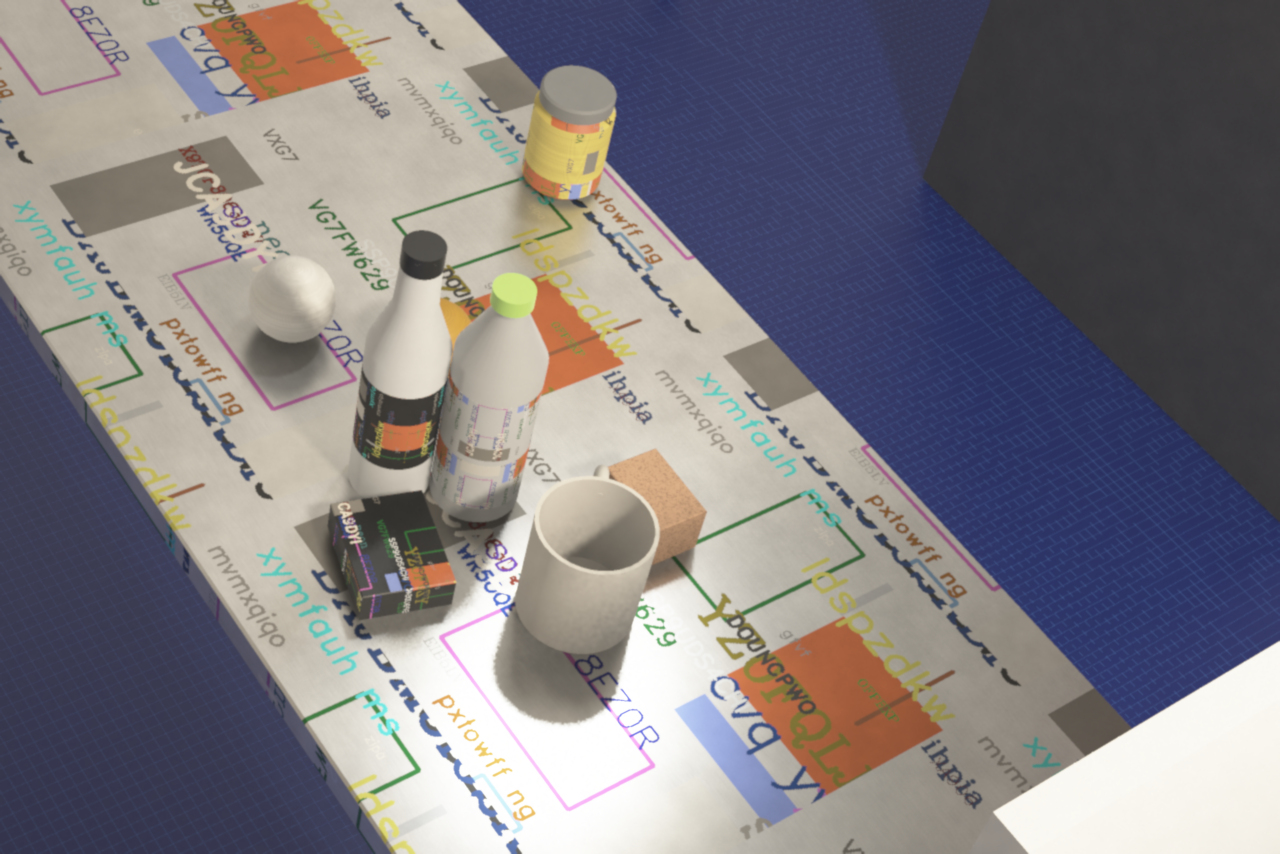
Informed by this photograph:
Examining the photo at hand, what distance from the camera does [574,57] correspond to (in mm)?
3418

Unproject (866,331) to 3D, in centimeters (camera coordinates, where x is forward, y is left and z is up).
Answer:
(310.4, -34.1, 14.4)

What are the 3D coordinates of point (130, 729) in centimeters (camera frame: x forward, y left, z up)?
(240.0, 59.4, -35.3)

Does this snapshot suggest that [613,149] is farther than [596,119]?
Yes

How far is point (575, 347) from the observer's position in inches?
64.69

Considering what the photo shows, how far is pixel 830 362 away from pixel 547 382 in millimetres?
1477

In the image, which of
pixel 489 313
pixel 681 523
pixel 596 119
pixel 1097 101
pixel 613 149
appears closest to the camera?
pixel 489 313

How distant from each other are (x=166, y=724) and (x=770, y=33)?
1735mm

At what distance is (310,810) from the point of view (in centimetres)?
237.4

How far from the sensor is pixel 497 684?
1410 mm

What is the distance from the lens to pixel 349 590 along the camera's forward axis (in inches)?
56.53

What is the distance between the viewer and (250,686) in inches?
97.30

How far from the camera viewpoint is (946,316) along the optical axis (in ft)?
10.374

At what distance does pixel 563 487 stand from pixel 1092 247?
6.134 ft

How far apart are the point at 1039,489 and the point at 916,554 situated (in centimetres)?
143.2

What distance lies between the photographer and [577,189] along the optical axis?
1.747 meters

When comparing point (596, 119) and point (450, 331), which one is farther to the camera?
point (596, 119)
